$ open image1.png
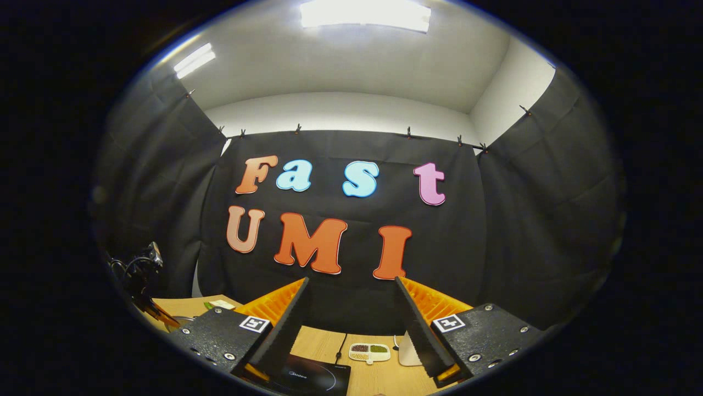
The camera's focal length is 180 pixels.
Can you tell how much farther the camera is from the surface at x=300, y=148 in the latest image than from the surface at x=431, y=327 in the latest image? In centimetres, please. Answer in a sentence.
From the camera, the surface at x=300, y=148 in the latest image is more distant than the surface at x=431, y=327 in the latest image by 87.9cm.
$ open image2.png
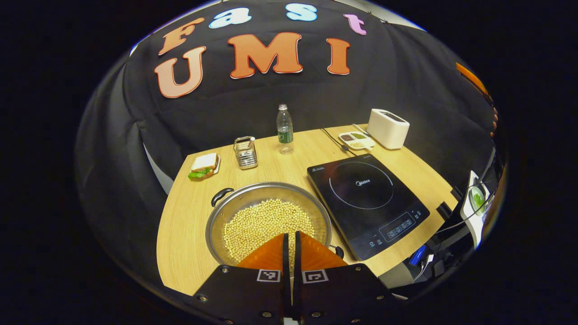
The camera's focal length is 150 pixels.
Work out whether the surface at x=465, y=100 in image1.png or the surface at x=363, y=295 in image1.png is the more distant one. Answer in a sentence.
Seen from the camera, of the surface at x=465, y=100 in image1.png and the surface at x=363, y=295 in image1.png the further one is the surface at x=465, y=100 in image1.png.
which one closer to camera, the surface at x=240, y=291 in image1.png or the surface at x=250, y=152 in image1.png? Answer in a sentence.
Measured from the camera, the closer of the surface at x=240, y=291 in image1.png and the surface at x=250, y=152 in image1.png is the surface at x=240, y=291 in image1.png.
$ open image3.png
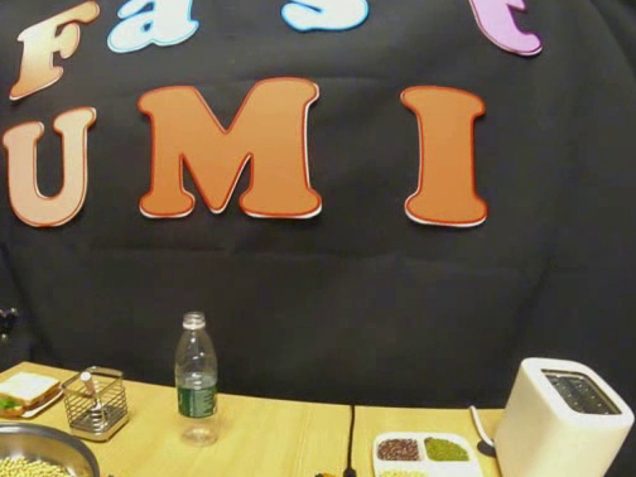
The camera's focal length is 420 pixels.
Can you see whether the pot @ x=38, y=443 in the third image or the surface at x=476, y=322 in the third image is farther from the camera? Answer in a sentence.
Checking the pot @ x=38, y=443 in the third image against the surface at x=476, y=322 in the third image, the farther from the camera turns out to be the surface at x=476, y=322 in the third image.
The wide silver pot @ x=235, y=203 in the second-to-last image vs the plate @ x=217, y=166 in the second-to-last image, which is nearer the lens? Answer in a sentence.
Between the wide silver pot @ x=235, y=203 in the second-to-last image and the plate @ x=217, y=166 in the second-to-last image, the lens is nearest to the wide silver pot.
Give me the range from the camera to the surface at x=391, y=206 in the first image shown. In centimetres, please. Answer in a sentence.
Seen from the camera, the surface at x=391, y=206 in the first image shown lies at a depth of 81.2cm.
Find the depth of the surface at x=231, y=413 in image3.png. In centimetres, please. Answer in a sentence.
The picture puts the surface at x=231, y=413 in image3.png at a depth of 62.4cm.
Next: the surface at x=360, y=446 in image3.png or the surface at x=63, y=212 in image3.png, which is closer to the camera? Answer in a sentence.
Looking at the surface at x=360, y=446 in image3.png and the surface at x=63, y=212 in image3.png, what sits nearer the lens is the surface at x=360, y=446 in image3.png.
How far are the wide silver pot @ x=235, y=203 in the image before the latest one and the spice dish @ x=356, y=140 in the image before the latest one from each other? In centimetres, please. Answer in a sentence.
The wide silver pot @ x=235, y=203 in the image before the latest one and the spice dish @ x=356, y=140 in the image before the latest one are 58.4cm apart.
